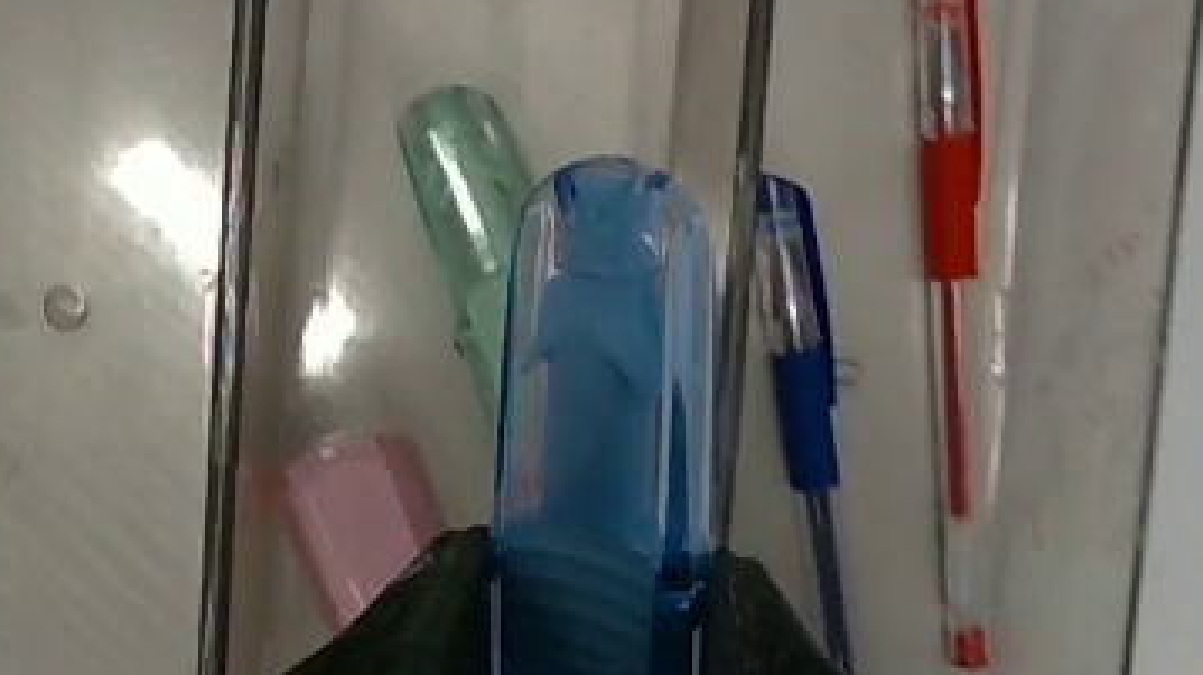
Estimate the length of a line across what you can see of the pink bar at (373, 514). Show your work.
Real size ~ 2.8 cm
Edge pixels: (298, 550), (428, 488)
Apparent size = sqrt((428 - 298)**2 + (550 - 488)**2) = 144 px
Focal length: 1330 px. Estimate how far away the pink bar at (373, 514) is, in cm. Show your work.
Depth = focal length * real size / apparent size = 1330 * 2.8 / 144 = 25.9 cm
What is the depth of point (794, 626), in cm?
11.5
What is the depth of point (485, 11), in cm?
26.3
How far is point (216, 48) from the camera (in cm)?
25.4
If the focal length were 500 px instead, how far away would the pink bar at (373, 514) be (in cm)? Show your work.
Depth = focal length * real size / apparent size = 500 * 2.8 / 144 = 9.7 cm
